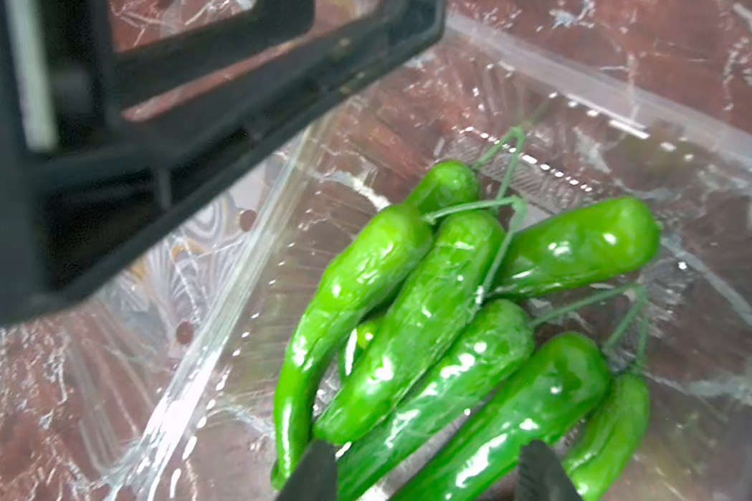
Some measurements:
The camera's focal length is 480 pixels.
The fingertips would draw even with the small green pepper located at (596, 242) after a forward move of 7 centimetres.
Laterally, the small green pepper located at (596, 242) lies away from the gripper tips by 5 centimetres to the right.
